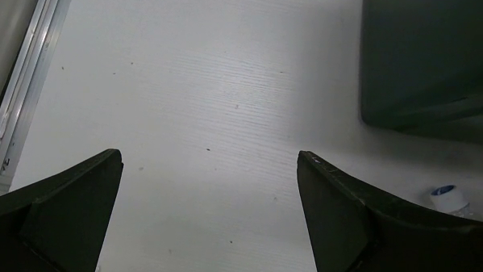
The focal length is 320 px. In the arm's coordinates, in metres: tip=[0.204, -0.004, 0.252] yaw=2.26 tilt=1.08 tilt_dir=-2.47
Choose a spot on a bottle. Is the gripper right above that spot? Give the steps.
Bottle: pixel (447, 198)
Going straight down, the gripper lands at: (209, 173)
Error right in the picture ≈ 0.289 m
Error up in the picture ≈ -0.031 m
Picture right, in the arm's axes = (cos(yaw), sin(yaw)) = (cos(2.26), sin(2.26)) = (-0.636, 0.772)
Picture up, in the arm's axes = (-sin(yaw), cos(yaw)) = (-0.772, -0.636)
Move = error right × picture right + error up × picture up = 0.289 × (-0.636, 0.772) + (-0.031) × (-0.772, -0.636) = (-0.160, 0.243) m
Goal = tip + move = (0.204, -0.004) + (-0.160, 0.243) = (0.044, 0.239) m
Distance to move = √((-0.160)² + 0.243²) = 0.291 m
Lined up (within 0.02 m)? 0.291 ≥ 0.02, so no
